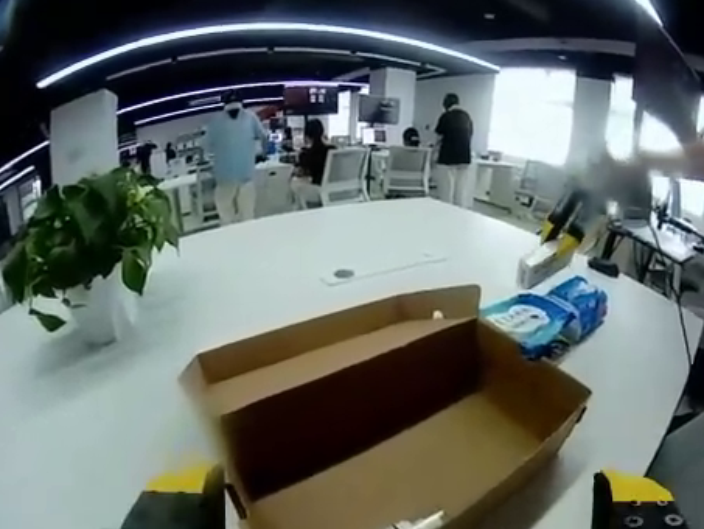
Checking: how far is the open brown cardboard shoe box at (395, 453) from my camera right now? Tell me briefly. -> The depth of the open brown cardboard shoe box at (395, 453) is 271 mm.
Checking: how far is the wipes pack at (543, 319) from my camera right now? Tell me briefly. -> The depth of the wipes pack at (543, 319) is 402 mm.
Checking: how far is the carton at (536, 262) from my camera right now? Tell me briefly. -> The depth of the carton at (536, 262) is 453 mm.
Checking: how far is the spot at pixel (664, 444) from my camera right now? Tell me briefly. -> The depth of the spot at pixel (664, 444) is 216 mm.
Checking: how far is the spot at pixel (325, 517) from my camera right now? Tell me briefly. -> The depth of the spot at pixel (325, 517) is 212 mm.
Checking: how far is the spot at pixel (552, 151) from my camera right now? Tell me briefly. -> The depth of the spot at pixel (552, 151) is 3945 mm.
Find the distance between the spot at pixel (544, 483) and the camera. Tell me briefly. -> The camera sees the spot at pixel (544, 483) at a depth of 216 mm.
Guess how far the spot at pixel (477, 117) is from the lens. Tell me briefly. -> The camera is separated from the spot at pixel (477, 117) by 4942 mm.
